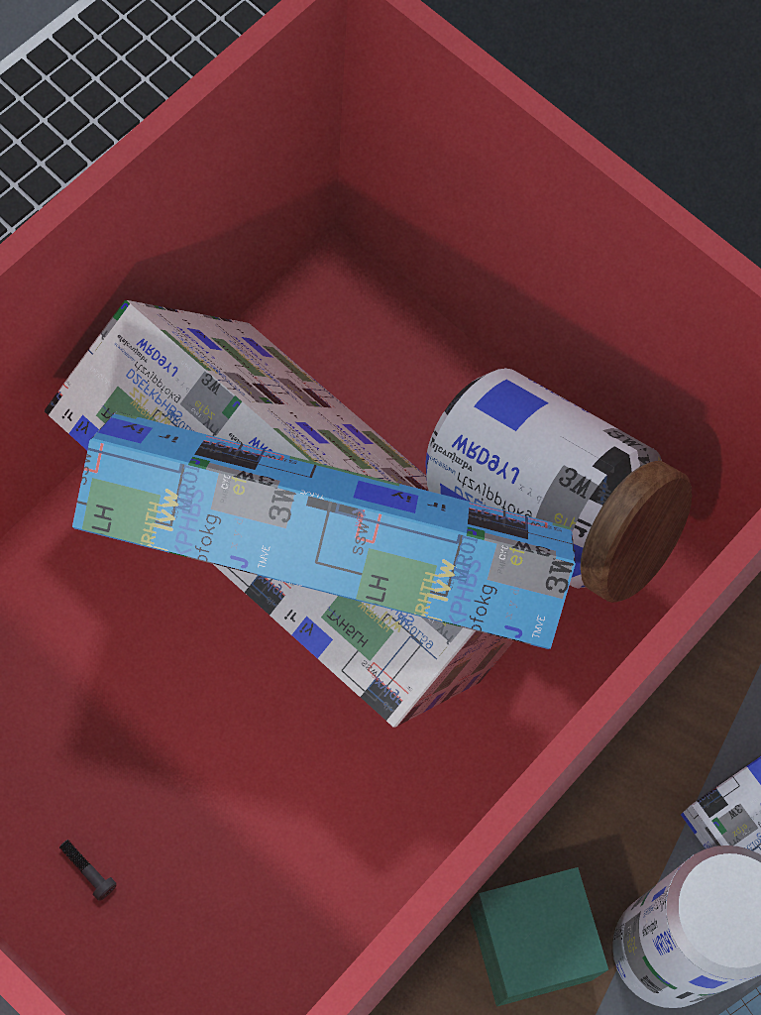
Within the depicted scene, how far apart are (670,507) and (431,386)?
0.600ft

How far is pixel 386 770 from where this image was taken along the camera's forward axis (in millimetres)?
858

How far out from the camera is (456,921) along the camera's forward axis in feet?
2.747

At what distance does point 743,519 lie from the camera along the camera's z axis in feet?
2.842

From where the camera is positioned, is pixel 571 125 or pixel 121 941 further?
pixel 121 941

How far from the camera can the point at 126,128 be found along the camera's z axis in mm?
960

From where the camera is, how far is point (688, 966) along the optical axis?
71.7cm

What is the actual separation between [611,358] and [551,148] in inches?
5.18

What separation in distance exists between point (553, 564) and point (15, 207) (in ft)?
1.318

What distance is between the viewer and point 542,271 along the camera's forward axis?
2.720ft

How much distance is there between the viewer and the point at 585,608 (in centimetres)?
89.2

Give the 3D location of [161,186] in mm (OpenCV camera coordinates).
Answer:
(-93, -136, 758)

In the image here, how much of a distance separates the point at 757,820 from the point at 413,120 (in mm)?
361

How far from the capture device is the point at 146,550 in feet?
2.923

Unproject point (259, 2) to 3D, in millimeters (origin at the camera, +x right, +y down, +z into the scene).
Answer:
(-68, -281, 993)

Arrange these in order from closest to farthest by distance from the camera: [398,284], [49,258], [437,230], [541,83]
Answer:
[49,258] < [437,230] < [398,284] < [541,83]

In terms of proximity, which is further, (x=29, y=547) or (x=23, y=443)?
(x=29, y=547)
